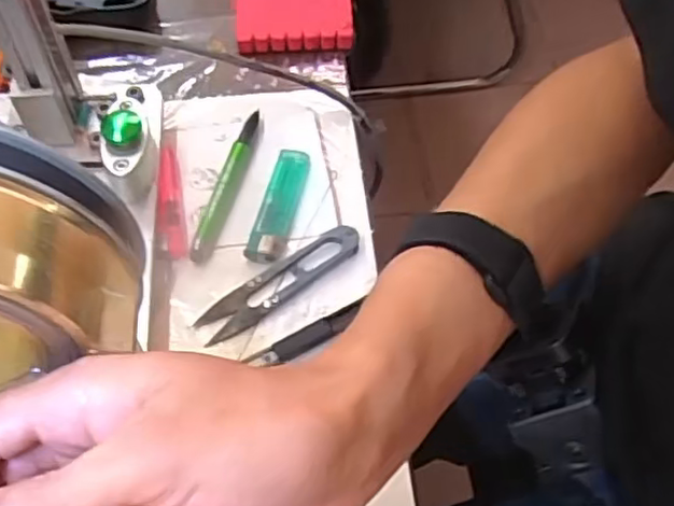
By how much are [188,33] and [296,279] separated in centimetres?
23.2

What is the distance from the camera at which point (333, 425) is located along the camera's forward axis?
186 millimetres

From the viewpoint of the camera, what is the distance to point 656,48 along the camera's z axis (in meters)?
0.322

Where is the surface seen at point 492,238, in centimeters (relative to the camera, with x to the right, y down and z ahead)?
(5.7, -0.5, 26.6)

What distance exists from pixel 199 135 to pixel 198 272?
10.9 centimetres

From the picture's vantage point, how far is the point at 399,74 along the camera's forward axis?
64.51 inches

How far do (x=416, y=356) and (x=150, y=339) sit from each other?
19.1 centimetres

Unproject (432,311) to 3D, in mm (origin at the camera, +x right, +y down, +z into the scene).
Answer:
(31, 20, 234)

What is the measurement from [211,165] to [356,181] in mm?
92

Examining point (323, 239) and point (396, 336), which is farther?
point (323, 239)

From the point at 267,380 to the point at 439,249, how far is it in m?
0.092

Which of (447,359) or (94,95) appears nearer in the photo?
(447,359)

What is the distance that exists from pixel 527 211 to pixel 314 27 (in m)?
0.264

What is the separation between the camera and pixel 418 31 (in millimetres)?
1619

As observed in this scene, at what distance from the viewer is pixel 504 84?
1.397 m

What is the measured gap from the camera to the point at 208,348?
36.4 centimetres

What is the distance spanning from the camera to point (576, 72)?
345 millimetres

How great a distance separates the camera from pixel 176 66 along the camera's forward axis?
481 mm

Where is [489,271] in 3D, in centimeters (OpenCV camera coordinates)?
(5.3, 0.7, 25.5)

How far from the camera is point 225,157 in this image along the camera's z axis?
435 mm

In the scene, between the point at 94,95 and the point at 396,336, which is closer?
the point at 396,336
